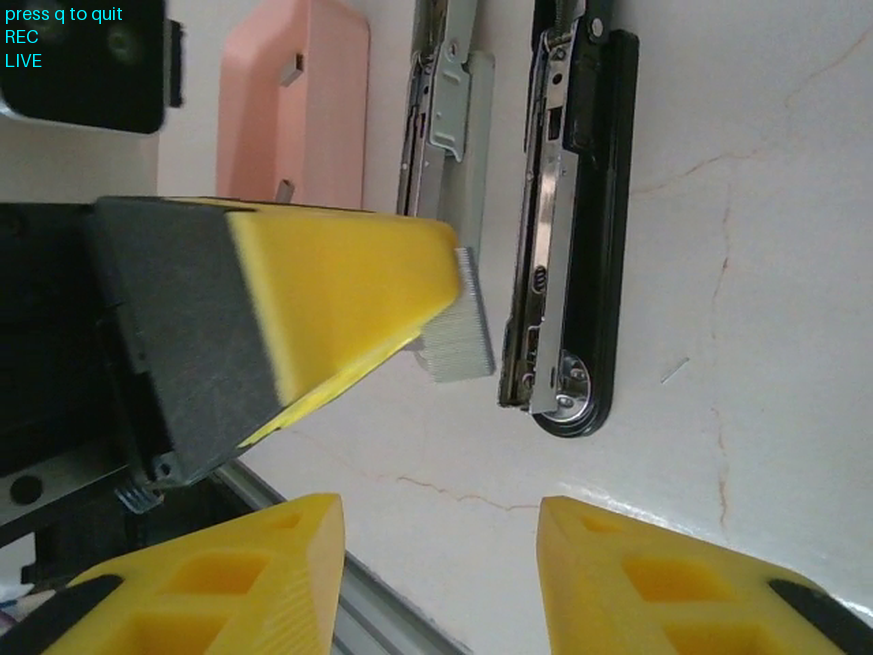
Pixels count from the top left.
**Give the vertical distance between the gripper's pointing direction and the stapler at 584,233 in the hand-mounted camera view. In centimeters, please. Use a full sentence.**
To bring the jaws onto the stapler at 584,233 vertically in the wrist view, the gripper should travel 1.6 cm up.

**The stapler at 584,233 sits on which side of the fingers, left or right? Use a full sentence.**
With the gripper as reference, the stapler at 584,233 sits to the right.

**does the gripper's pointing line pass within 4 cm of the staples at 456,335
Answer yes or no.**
Yes.

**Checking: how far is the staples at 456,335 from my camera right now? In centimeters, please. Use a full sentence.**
The camera depth at the staples at 456,335 is 10.8 cm.

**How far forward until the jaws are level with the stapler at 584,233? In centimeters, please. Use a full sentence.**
The stapler at 584,233 lies ahead of the gripper tips, along the gripper axis, by 12.0 cm.

